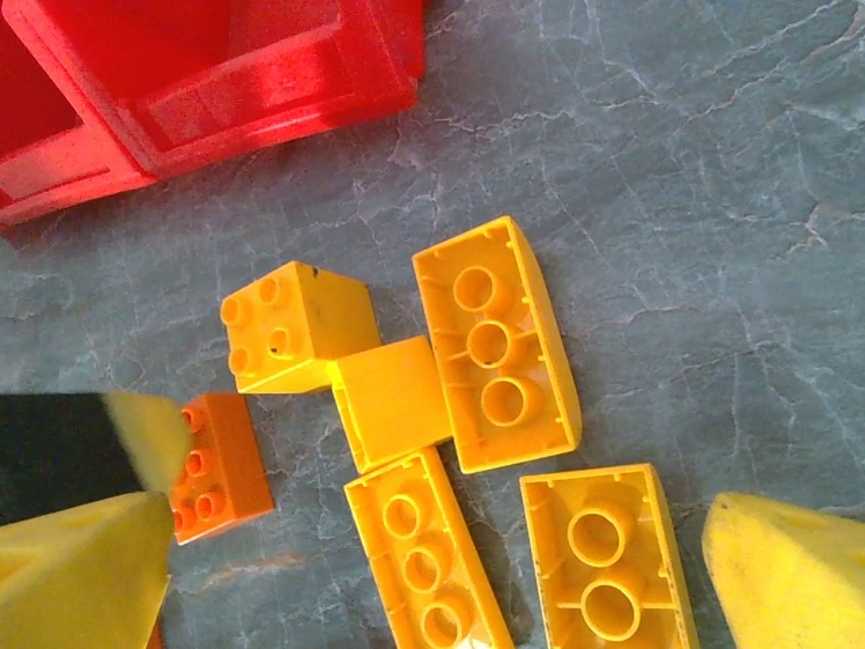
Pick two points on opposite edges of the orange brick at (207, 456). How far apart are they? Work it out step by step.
Actual span ≈ 4.8 cm
Opposite edges: (193, 402), (226, 529)
Apparent span = √((226 - 193)² + (529 - 402)²) = 131 px
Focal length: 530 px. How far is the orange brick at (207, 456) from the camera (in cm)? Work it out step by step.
Depth = focal length · actual span / apparent span = 530 · 4.8 / 131 = 19.4 cm
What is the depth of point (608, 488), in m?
0.126
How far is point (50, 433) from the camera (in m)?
0.125
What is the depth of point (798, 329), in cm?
12.9
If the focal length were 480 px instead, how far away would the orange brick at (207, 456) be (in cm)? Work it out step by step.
Depth = focal length · actual span / apparent span = 480 · 4.8 / 131 = 17.6 cm
